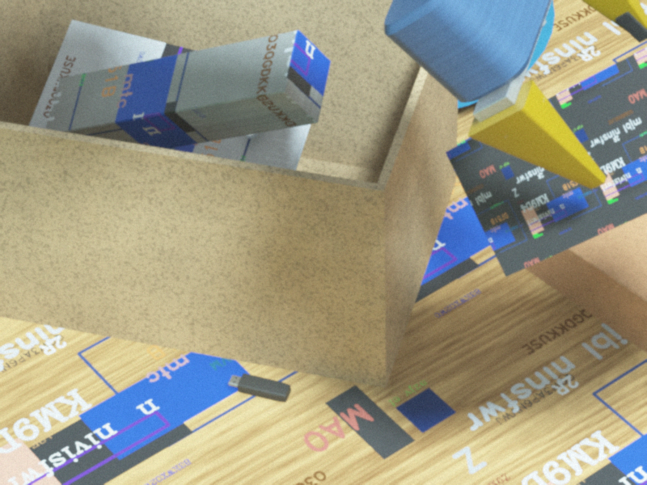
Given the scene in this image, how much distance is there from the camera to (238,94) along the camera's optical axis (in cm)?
134.0

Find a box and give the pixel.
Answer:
(197, 94)

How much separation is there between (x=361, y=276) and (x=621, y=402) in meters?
0.189

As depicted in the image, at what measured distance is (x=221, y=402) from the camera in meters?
1.424

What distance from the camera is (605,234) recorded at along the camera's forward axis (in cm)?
145.9

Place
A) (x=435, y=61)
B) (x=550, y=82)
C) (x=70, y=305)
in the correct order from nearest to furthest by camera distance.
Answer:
(x=435, y=61) → (x=70, y=305) → (x=550, y=82)

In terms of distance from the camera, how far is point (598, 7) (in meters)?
1.114

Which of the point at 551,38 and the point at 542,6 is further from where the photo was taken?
the point at 551,38

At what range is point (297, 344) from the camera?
1424 mm

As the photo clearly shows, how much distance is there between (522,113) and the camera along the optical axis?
101.3cm

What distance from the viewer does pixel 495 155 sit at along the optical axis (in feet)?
3.667

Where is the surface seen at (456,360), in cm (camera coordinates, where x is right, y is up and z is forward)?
(8.5, -7.5, 144.5)

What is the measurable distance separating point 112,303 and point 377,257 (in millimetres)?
195

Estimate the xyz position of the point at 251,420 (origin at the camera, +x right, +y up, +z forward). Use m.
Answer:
(-0.045, -0.112, 1.413)

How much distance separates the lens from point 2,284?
4.790ft

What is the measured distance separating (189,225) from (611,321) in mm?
286

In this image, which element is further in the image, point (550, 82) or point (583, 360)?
point (550, 82)

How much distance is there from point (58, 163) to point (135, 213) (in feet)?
0.184
